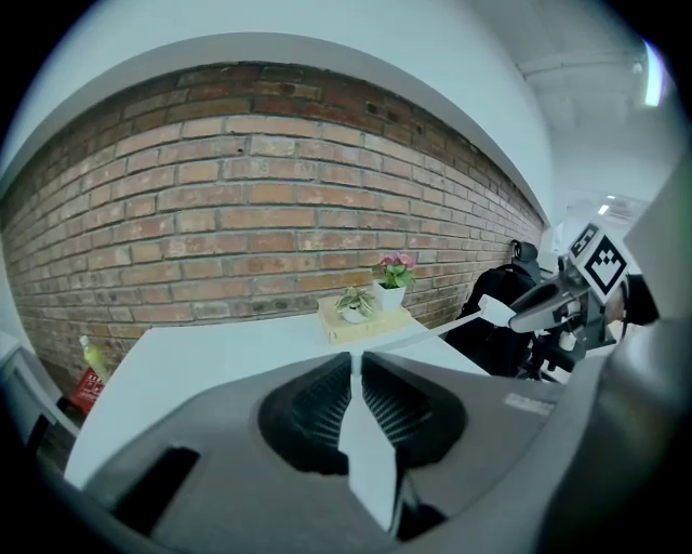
how far between the point at column 378, row 152 and the point at column 244, row 311
(Unit: m) Answer in JSON.

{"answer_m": 0.594}

Camera-to-point at column 227, row 245 range, in m? Answer in JSON.

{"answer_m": 0.337}

Need the farther of the point at column 416, row 250 and the point at column 244, row 311 from the camera. Answer in JSON.

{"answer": "point at column 416, row 250"}

How far from the camera would you say the point at column 448, row 356 is, in m? Answer in JSON.

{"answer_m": 0.316}

I'm checking: the point at column 292, row 286 further than 0.6 m from the camera? Answer in JSON.

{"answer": false}

What depth does the camera see the point at column 378, row 152 at, in m? Answer in JSON.

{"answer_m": 0.413}

